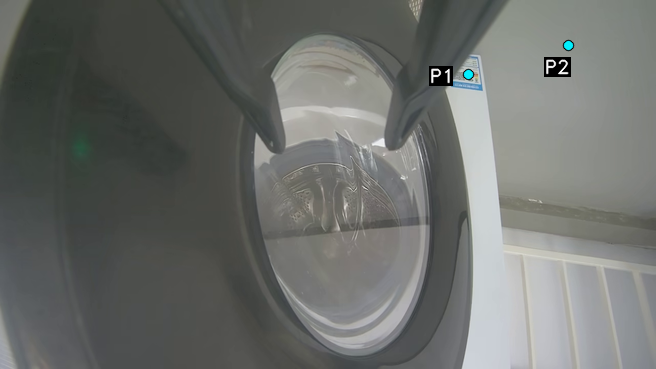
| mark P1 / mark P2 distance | 25.0 cm. |
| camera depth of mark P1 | 55.7 cm. |
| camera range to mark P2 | 54.7 cm. |
